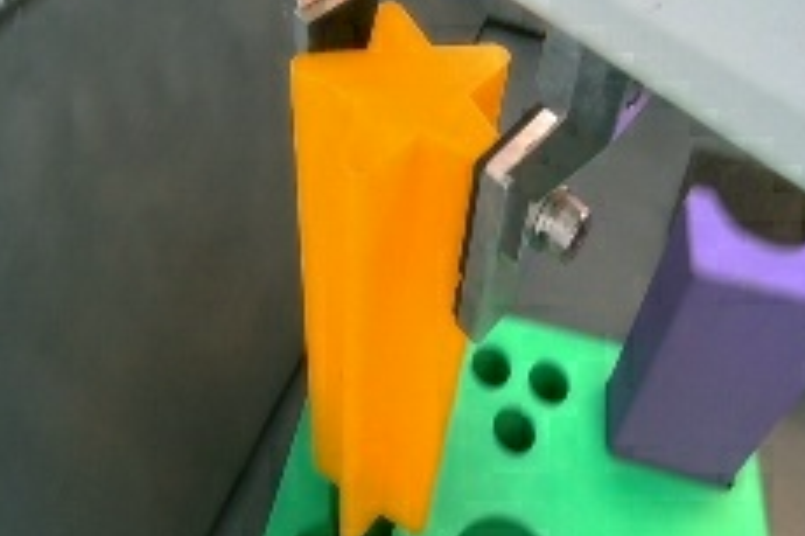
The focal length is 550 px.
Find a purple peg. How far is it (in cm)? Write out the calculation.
Pixel: (733, 324)
Edge pixels: (678, 471), (769, 243)
Apparent size = √((769 - 678)² + (471 - 243)²) = 245 px
Real size ≈ 9.8 cm
Depth = focal length × real size / apparent size = 550 × 9.8 / 245 = 22.0 cm
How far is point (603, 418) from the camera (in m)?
0.285
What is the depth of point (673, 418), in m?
0.246
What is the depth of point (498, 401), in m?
0.292
